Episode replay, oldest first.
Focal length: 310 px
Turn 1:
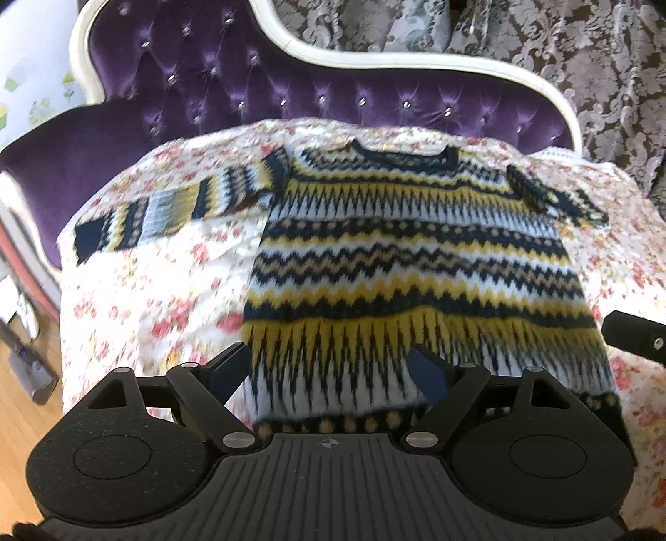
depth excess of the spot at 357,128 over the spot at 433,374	19.0in
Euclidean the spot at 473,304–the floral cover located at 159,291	12.8in
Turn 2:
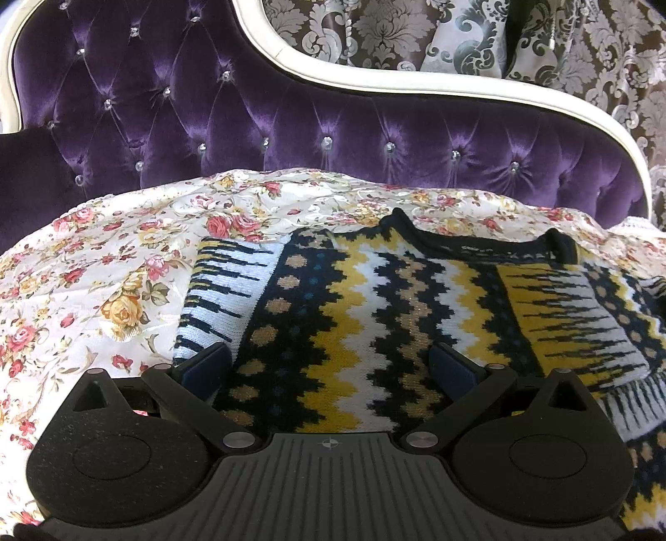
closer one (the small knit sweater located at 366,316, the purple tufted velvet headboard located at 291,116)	the small knit sweater
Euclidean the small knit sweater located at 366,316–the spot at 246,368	2.4in
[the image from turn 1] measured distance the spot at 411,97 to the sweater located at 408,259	19.2in
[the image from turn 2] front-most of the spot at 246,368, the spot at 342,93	the spot at 246,368
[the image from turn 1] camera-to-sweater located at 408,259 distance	11.6in
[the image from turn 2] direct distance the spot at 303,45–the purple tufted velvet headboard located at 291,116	5.4in
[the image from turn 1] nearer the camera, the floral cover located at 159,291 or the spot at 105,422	the spot at 105,422
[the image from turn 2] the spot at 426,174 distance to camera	16.1in
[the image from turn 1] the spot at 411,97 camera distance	22.9in
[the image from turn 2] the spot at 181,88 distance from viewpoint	14.2in
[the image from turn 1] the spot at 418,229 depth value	13.3in
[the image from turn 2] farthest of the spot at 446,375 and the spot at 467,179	the spot at 467,179
